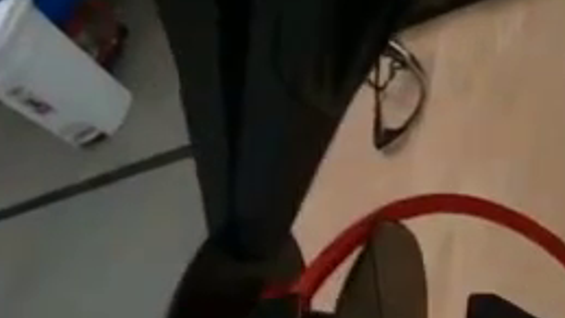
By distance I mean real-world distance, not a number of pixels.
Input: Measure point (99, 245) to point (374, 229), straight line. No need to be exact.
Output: roughly 246 centimetres
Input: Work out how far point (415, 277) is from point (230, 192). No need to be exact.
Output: roughly 4 centimetres
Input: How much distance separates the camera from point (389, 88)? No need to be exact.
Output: roughly 68 centimetres
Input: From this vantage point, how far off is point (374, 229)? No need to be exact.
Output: roughly 13 centimetres
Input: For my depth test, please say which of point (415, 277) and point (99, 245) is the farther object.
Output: point (99, 245)
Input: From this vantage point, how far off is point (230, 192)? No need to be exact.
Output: roughly 14 centimetres
